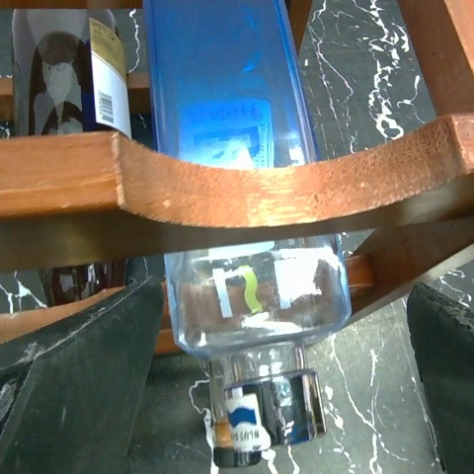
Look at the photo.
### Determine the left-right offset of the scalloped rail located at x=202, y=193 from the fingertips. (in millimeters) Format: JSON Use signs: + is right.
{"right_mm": -16}

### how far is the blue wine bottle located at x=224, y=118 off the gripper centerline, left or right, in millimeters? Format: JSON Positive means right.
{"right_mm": -22}

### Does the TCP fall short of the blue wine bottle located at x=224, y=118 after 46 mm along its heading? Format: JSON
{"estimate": true}

